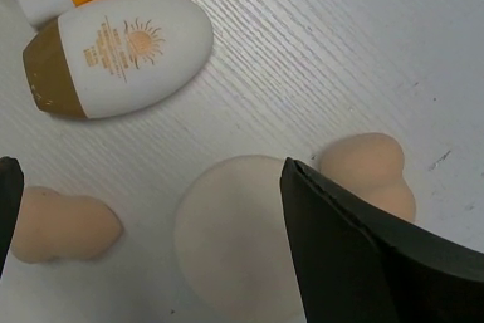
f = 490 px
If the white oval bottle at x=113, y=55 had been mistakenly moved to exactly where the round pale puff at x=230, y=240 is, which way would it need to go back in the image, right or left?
left

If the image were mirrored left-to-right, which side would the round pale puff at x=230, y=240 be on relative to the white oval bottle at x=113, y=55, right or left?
left

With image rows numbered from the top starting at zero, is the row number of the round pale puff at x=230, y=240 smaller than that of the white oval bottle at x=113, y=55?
no

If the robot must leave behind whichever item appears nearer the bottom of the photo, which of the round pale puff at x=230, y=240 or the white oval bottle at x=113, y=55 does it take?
the white oval bottle

